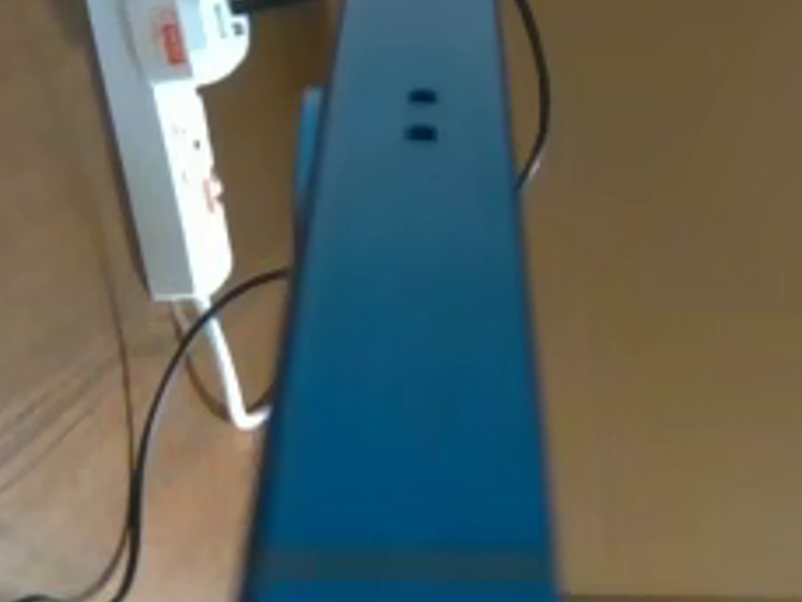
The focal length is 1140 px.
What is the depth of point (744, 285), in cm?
88.2
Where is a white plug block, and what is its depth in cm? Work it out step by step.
Location: (159, 5)
Edges: (104, 79), (245, 51)
Size in pixels = √((245 − 104)² + (79 − 51)²) = 144 px
Actual size ≈ 6.5 cm
Depth = focal length × actual size / size in pixels = 1140 × 6.5 / 144 = 51.5 cm
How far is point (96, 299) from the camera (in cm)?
50.4
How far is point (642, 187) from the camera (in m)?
0.872
